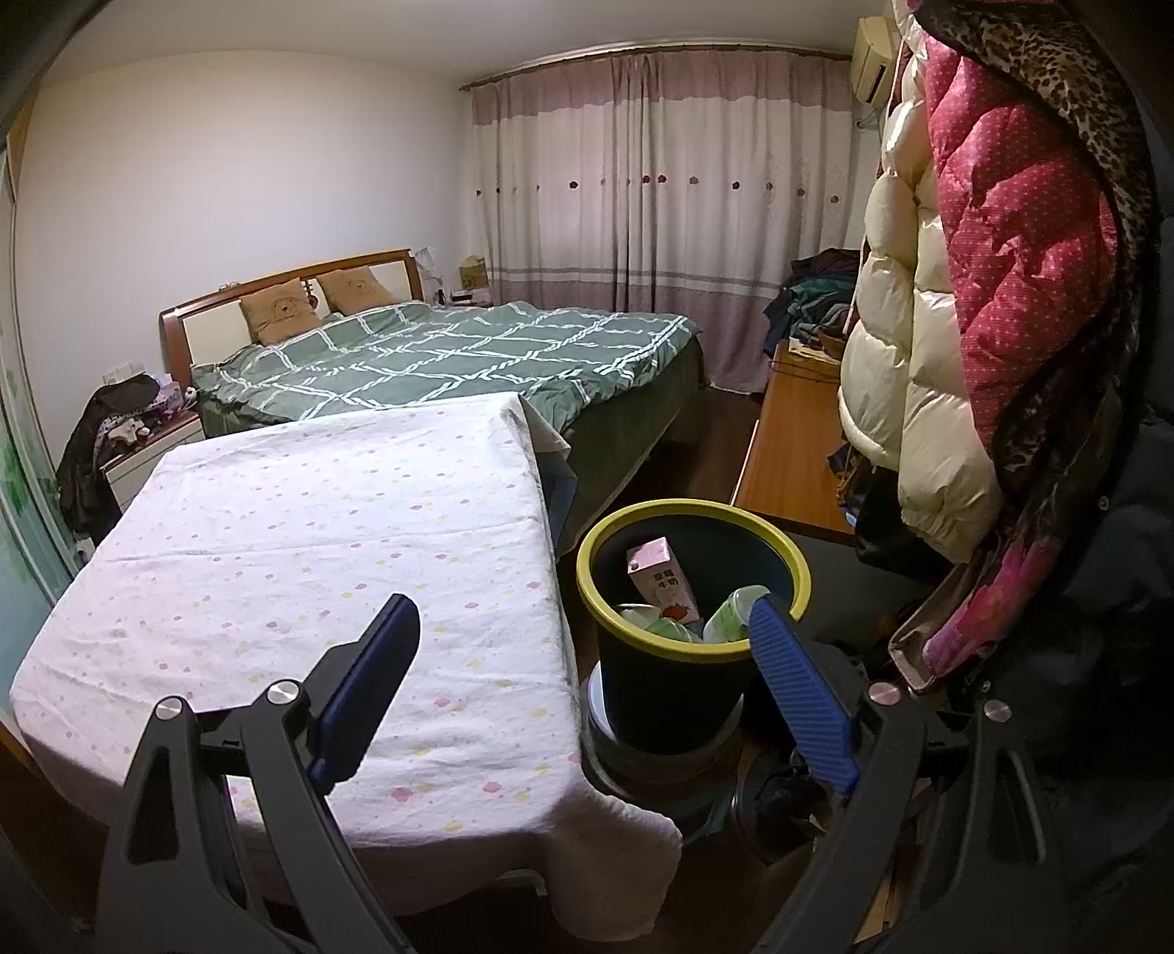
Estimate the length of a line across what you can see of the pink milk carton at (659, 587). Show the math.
True size ≈ 5.3 cm
Endpoints: (642, 596), (684, 575)
Size in the image = √((684 − 642)² + (596 − 575)²) = 47 px
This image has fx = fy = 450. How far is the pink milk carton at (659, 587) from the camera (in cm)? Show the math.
Depth = focal length × true size ÷ size in the image = 450 × 5.3 ÷ 47 = 50.7 cm
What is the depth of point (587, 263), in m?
3.061
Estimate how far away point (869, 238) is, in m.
0.343
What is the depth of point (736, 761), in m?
0.565
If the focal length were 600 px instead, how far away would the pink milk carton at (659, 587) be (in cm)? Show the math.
Depth = focal length × true size ÷ size in the image = 600 × 5.3 ÷ 47 = 67.7 cm
